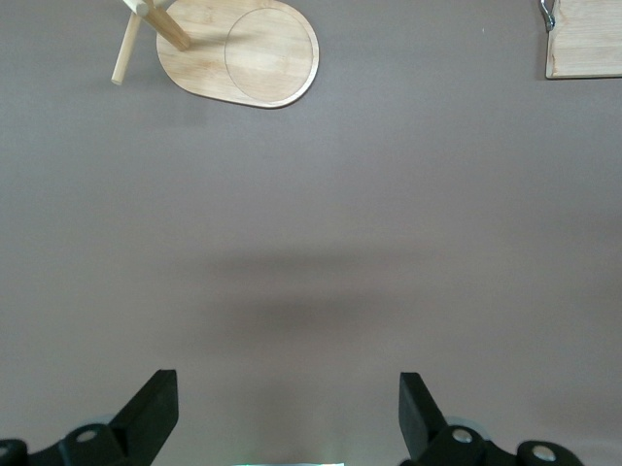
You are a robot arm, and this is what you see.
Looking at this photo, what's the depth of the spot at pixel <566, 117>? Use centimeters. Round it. Roughly 53 cm.
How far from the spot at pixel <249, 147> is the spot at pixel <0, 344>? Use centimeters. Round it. Roughly 50 cm.
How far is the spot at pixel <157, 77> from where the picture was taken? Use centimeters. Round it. Roughly 52 cm.
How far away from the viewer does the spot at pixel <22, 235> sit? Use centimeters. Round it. Roughly 56 cm.
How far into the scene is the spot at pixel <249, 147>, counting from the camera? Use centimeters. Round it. Roughly 54 cm.
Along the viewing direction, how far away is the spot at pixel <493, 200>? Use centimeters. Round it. Roughly 56 cm.
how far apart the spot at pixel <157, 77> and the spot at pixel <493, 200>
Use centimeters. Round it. Roughly 51 cm.
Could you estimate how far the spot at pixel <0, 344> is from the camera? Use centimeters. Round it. Roughly 59 cm.
